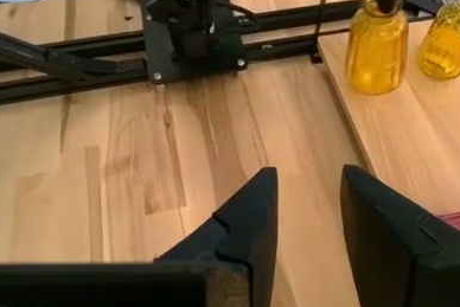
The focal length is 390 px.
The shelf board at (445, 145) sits 36.4 centimeters from the gripper's fingertips.
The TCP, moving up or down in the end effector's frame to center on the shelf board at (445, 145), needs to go 12.5 centimeters down.
